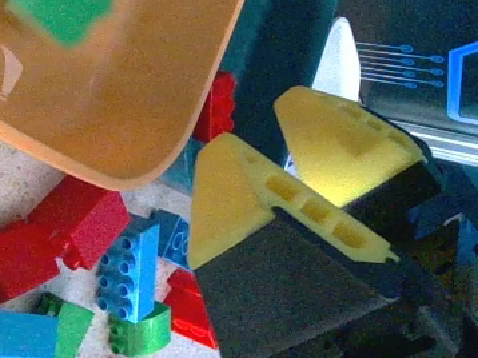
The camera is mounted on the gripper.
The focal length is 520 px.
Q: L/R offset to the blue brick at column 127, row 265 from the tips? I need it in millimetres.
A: 64 millimetres to the left
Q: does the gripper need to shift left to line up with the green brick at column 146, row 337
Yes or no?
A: yes
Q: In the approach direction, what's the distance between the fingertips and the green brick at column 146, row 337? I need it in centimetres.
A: 18.0 centimetres
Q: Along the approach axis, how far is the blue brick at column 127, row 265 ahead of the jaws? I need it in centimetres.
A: 17.3 centimetres
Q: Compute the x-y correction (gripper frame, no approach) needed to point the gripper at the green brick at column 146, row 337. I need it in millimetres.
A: 58 millimetres to the left and 224 millimetres down
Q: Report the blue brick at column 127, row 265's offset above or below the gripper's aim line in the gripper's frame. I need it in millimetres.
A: 152 millimetres down
